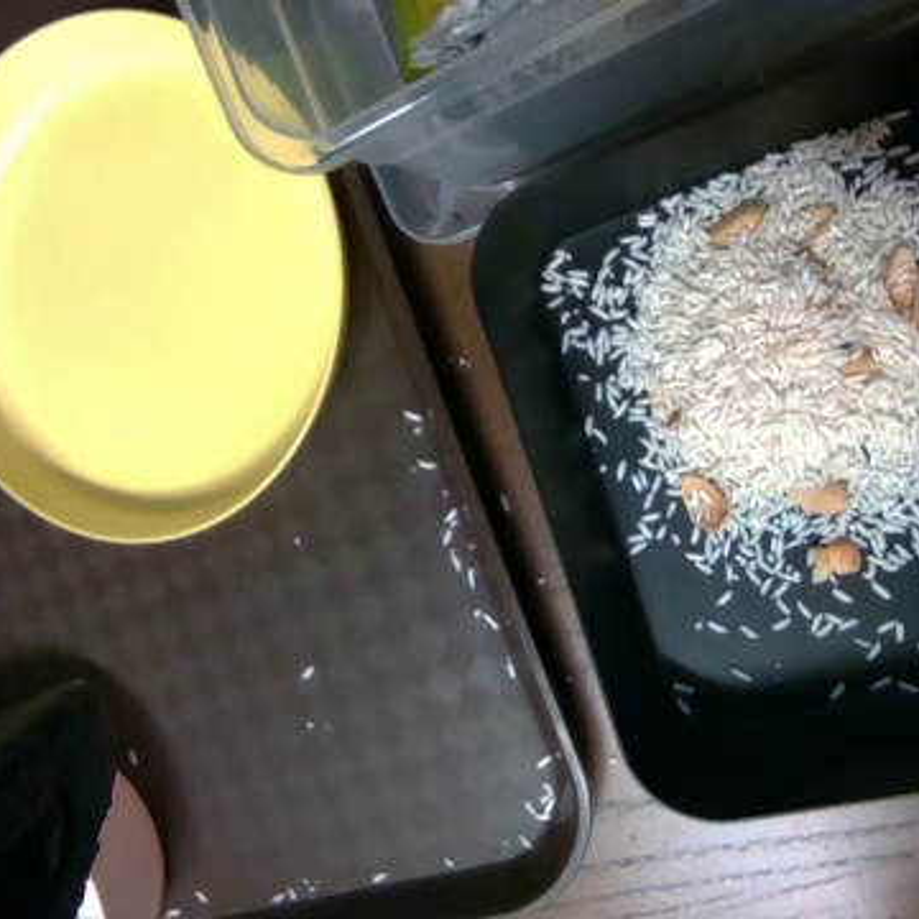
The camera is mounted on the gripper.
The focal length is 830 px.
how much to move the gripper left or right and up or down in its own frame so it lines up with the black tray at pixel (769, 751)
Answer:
0.080 m right and 0.119 m down
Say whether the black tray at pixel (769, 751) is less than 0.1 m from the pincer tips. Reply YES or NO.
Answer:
NO
